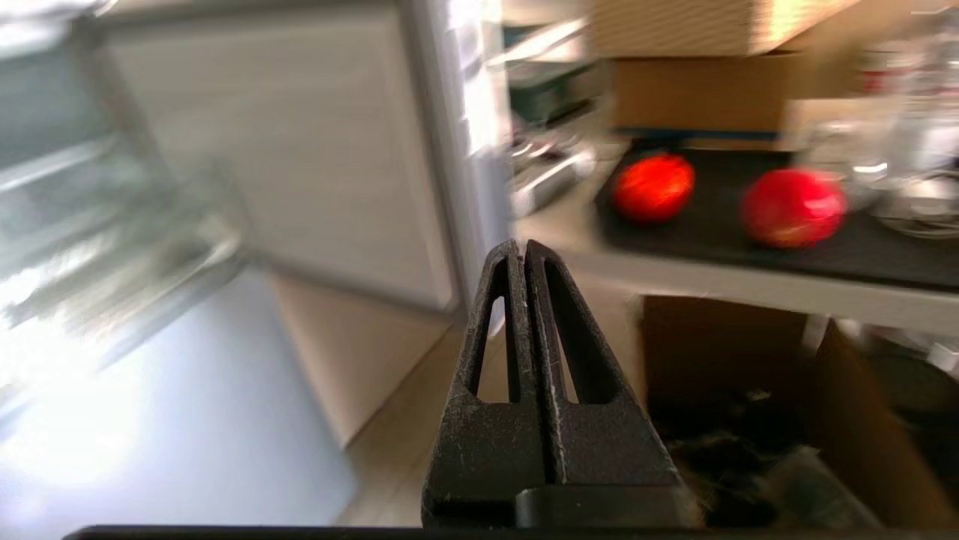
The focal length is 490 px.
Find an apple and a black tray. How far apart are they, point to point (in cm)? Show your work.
Apple: pixel (794, 203), depth ≈ 47.9 cm
Black tray: pixel (870, 256), depth ≈ 46.8 cm
Gap in the image plane ≈ 8.7 cm
Depth gap = 47.9 − 46.8 = 1.1 cm
Total distance = √(gap in the image plane² + depth gap²) = √(8.7² + 1.1²) = 8.8 cm
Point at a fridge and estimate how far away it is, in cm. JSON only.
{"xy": [248, 137], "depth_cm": 54.9}
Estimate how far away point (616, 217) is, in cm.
63.5
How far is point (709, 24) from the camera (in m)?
0.642
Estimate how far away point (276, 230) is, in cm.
63.7
